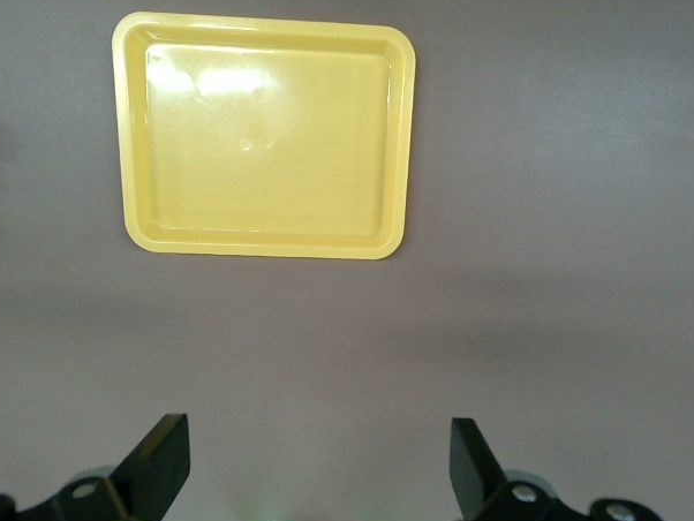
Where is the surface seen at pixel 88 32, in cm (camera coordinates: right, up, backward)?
(-29.7, 26.1, -51.3)

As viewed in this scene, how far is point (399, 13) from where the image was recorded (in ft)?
1.695

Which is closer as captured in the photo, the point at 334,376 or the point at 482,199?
the point at 482,199

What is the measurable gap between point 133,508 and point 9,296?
60.5 centimetres

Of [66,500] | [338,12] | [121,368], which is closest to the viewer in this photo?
[66,500]

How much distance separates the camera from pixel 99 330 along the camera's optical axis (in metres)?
0.593

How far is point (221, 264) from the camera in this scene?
22.71 inches

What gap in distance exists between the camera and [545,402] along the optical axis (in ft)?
2.077

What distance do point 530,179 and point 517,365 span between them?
25.8cm

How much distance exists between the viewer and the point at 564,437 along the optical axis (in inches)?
25.47

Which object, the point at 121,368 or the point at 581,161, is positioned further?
the point at 121,368

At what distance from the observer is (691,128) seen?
553mm

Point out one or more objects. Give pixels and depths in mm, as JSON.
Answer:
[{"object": "yellow tray", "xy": [264, 135], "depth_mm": 543}]

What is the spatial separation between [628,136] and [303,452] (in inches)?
23.96

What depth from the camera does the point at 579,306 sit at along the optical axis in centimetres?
60.2

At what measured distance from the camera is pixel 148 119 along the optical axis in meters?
0.534

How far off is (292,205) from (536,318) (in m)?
0.363

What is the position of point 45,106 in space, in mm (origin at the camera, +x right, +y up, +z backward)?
(-357, 182, -530)
